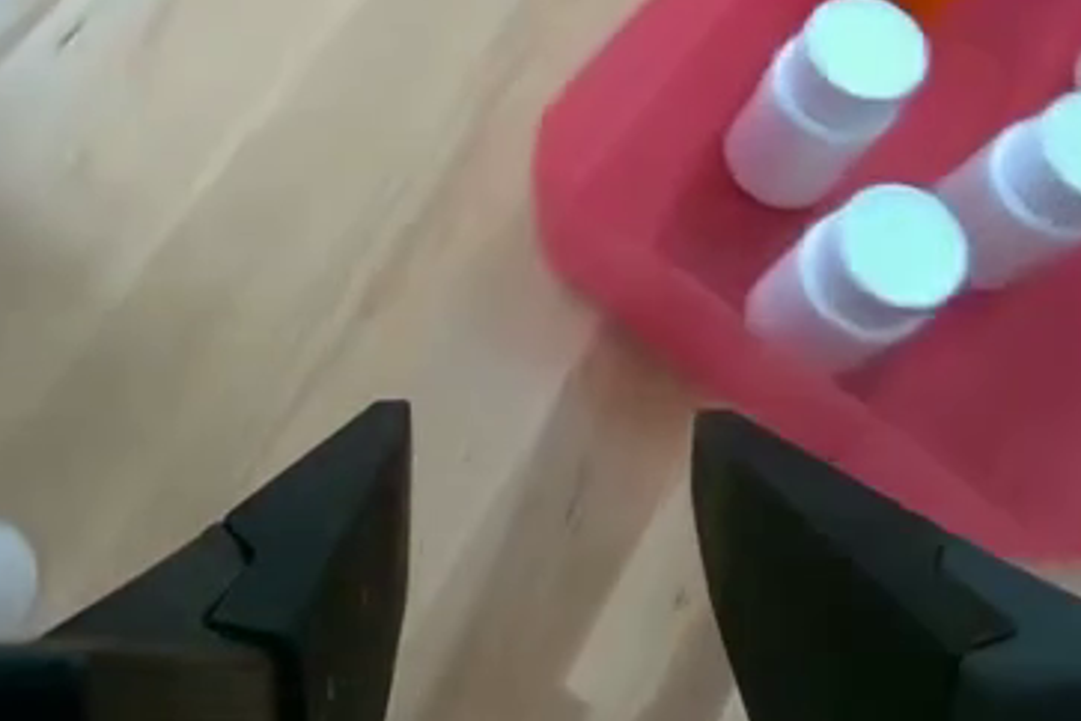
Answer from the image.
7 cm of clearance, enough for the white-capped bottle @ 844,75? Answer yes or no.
Yes

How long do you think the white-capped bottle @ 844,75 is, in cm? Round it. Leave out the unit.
7

